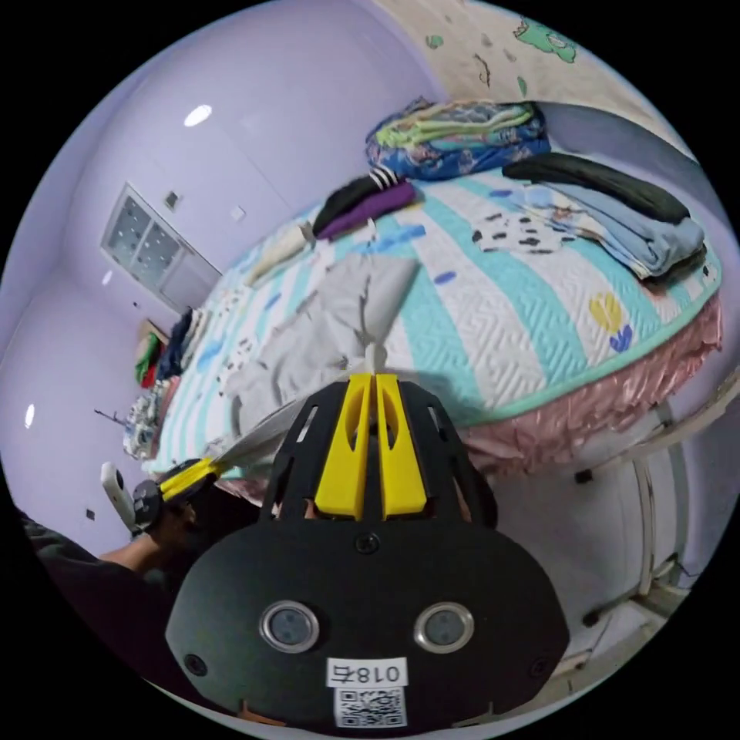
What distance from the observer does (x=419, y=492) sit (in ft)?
0.200

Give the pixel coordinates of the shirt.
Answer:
[323, 331]

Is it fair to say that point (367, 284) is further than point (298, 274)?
No

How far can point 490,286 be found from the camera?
0.270 metres

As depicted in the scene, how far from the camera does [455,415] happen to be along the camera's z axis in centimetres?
24.2

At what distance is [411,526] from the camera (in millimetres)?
48

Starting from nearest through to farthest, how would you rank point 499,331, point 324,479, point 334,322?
point 324,479
point 499,331
point 334,322

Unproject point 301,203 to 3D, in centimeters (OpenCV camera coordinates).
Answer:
(-53.3, -130.4, 128.5)

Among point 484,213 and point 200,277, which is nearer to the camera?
point 484,213

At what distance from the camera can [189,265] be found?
4.873ft

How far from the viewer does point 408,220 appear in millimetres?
505

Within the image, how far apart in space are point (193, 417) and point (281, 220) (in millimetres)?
1623

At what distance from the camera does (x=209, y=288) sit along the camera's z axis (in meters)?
1.764

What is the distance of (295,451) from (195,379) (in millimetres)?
879

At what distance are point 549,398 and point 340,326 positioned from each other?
306 millimetres

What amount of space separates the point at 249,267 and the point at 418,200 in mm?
1144

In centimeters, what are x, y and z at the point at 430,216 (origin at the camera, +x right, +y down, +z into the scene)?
(15.7, -41.5, 46.7)

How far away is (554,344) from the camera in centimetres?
20.0
